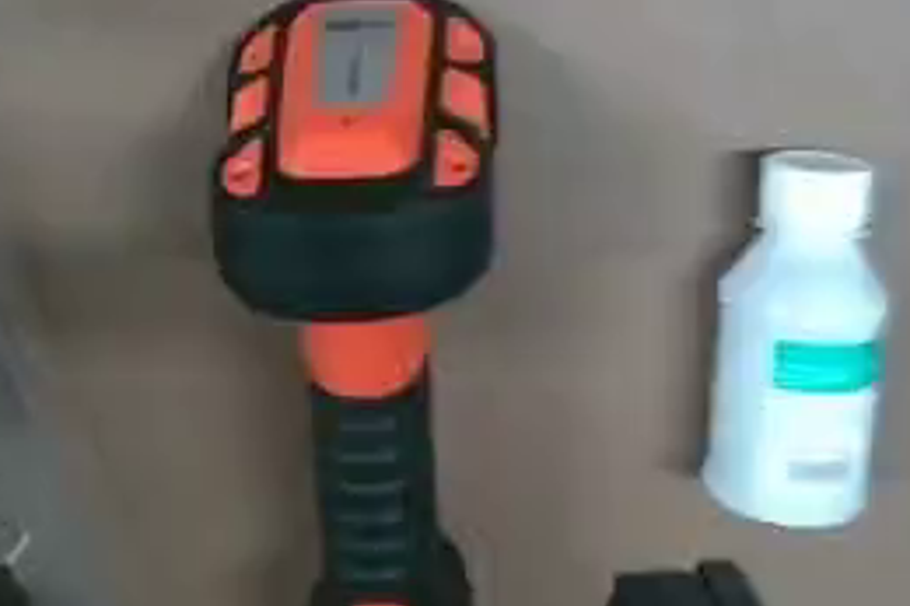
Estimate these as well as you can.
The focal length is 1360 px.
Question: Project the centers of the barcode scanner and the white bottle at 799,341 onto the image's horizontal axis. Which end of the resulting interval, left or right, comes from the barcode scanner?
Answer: Left.

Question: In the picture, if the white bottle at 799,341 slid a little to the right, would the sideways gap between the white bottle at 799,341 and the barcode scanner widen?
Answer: Yes.

